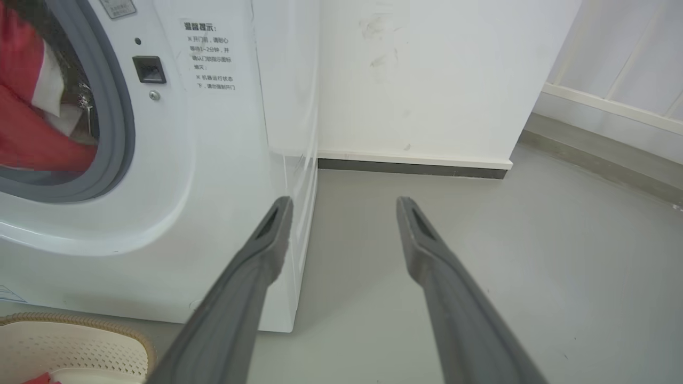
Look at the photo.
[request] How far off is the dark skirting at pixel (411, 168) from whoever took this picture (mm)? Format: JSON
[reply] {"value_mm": 960}
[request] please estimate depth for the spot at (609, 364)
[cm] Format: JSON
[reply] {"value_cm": 46.8}
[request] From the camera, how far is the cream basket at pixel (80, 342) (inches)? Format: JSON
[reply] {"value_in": 15.2}
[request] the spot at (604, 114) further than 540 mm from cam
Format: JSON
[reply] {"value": true}
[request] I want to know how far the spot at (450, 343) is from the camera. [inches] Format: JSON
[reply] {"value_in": 2.5}
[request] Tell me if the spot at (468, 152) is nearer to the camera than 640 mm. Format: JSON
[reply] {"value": false}
